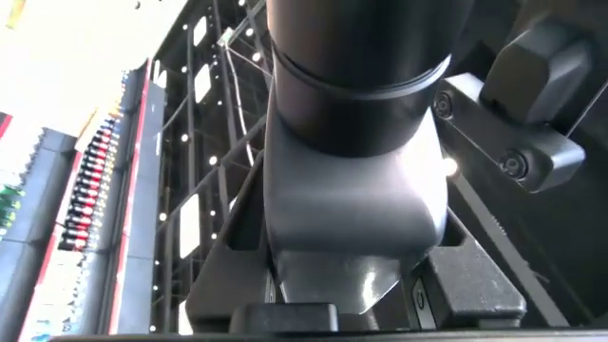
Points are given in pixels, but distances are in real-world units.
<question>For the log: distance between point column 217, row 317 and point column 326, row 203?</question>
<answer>3.6 cm</answer>
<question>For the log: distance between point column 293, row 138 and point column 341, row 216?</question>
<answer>2.0 cm</answer>
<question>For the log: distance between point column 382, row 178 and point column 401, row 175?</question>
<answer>0.4 cm</answer>
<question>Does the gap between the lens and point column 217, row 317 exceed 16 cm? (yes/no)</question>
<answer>no</answer>
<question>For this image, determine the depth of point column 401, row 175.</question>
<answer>6.6 cm</answer>
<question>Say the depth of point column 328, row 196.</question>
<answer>6.4 cm</answer>
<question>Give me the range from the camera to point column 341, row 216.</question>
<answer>6.4 cm</answer>
